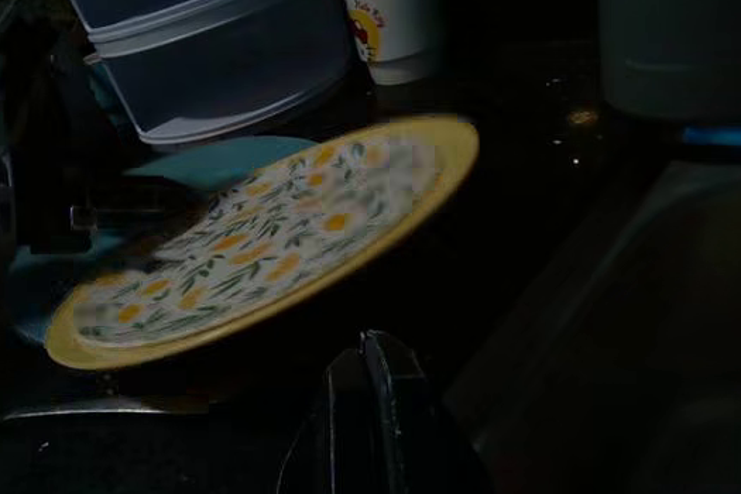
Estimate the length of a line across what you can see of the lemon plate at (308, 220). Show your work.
Real size ≈ 21.1 cm
Endpoints: (54, 359), (475, 129)
Size in pixels = √((475 - 54)² + (359 - 129)²) = 480 px
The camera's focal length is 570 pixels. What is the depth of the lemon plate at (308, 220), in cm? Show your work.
Depth = focal length · real size / size in pixels = 570 · 21.1 / 480 = 25.1 cm
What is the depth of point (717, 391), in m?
0.33
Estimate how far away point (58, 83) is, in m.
0.52
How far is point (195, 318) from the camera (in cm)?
23.3
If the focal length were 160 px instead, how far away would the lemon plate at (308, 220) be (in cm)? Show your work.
Depth = focal length · real size / size in pixels = 160 · 21.1 / 480 = 7.0 cm
